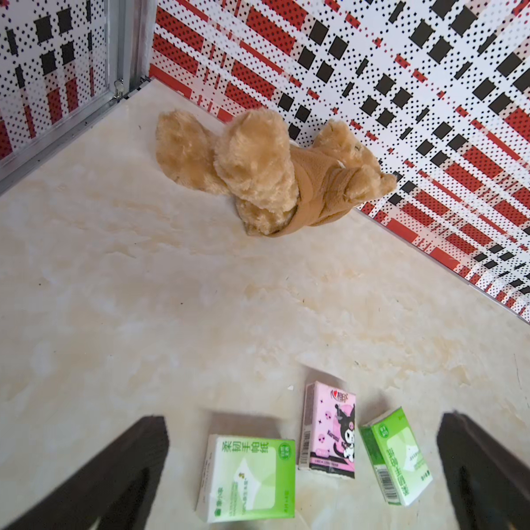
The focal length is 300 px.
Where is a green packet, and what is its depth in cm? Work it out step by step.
Pixel: (248, 468)
Edge pixels: (202, 478), (295, 481)
Size in pixels = √((295 - 202)² + (481 - 478)²) = 93 px
True size ≈ 7.7 cm
Distance = focal length · true size / size in pixels = 300 · 7.7 / 93 = 24.8 cm
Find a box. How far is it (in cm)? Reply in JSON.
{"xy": [328, 438], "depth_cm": 28.5}
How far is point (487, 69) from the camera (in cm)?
38.4
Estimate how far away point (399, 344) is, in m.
0.431
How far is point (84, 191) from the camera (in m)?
0.313
